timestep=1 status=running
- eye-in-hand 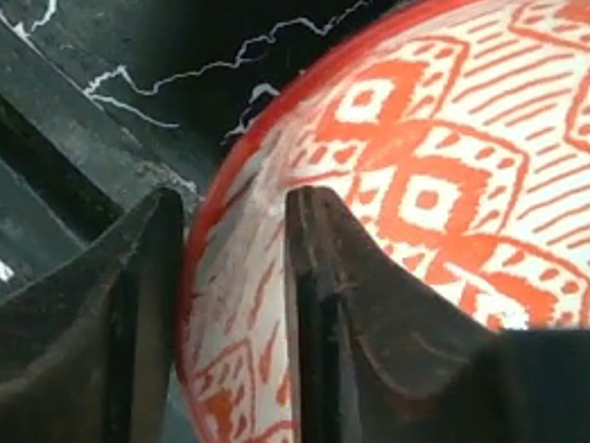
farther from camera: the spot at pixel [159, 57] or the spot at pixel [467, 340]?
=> The spot at pixel [159, 57]
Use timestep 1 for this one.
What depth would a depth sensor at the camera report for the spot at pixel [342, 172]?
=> 15.7cm
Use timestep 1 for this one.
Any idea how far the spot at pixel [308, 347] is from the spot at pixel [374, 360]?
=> 2.7cm
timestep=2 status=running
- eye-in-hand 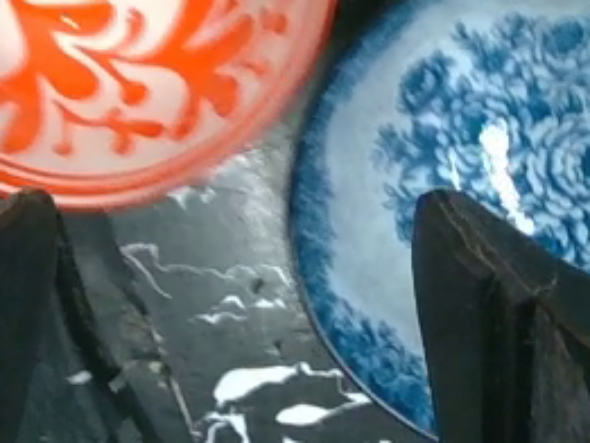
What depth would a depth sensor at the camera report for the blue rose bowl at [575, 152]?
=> 22.8cm
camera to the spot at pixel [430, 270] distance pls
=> 14.0cm
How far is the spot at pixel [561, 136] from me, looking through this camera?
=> 22.7cm
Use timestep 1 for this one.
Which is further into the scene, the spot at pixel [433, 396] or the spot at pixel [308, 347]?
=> The spot at pixel [308, 347]
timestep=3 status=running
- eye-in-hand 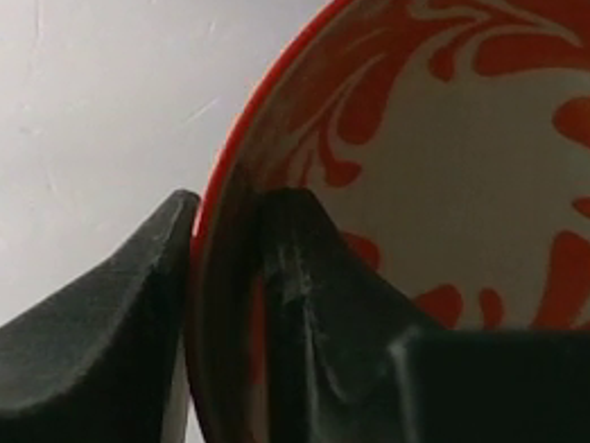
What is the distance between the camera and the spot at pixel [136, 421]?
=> 8.3cm
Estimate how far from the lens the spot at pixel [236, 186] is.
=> 13.0cm
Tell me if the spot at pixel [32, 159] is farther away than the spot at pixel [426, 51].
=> Yes
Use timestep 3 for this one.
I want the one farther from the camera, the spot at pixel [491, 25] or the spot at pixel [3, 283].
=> The spot at pixel [3, 283]
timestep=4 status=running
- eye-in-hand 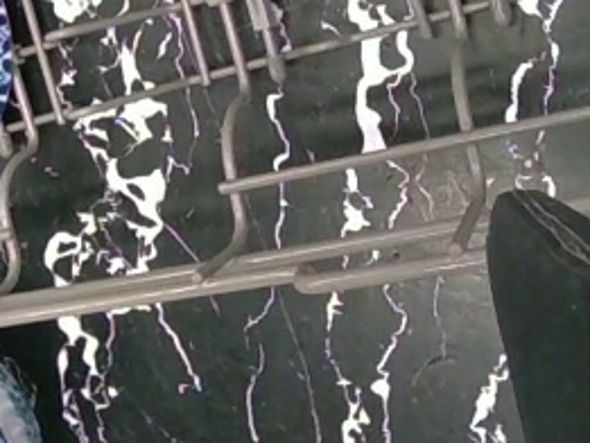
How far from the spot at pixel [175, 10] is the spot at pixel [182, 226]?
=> 8.9cm
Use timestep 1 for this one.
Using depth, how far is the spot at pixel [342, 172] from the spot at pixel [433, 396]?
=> 11.5cm
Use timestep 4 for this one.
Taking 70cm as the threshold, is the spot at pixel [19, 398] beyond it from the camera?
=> No
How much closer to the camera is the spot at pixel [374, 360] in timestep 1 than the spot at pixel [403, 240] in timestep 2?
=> 15.5cm
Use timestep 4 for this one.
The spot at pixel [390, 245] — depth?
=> 33.9cm
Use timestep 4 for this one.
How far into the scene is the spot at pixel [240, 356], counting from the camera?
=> 37.8cm
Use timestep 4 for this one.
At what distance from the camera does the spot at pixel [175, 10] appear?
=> 33.9cm
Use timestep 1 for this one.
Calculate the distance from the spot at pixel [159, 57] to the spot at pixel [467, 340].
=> 10.6cm
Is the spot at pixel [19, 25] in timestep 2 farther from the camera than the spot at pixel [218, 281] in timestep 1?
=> Yes
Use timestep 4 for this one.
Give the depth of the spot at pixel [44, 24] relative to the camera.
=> 36.2cm
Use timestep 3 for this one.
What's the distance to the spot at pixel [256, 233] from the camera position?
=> 13.9cm
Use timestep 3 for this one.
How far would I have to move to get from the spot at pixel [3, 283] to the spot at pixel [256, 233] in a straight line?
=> 62.2cm
